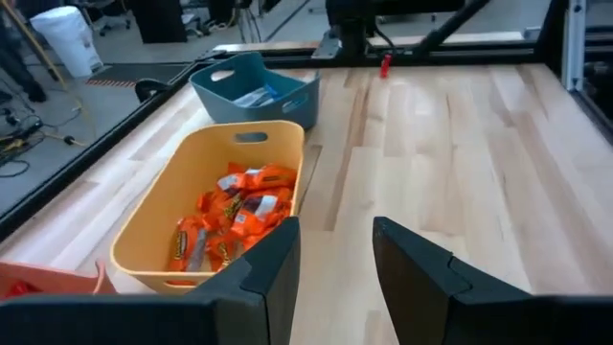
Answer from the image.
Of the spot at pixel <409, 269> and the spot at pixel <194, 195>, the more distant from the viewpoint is the spot at pixel <194, 195>.
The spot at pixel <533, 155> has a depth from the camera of 38 cm.
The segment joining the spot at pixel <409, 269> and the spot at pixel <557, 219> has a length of 33 cm.
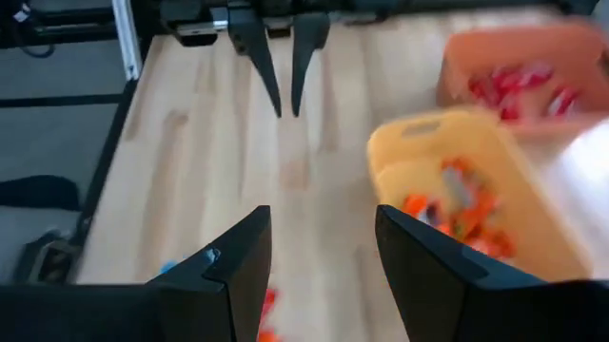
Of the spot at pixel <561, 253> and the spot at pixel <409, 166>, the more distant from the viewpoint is the spot at pixel <409, 166>.
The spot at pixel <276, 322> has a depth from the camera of 32 cm.
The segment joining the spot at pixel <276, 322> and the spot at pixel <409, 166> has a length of 24 cm.
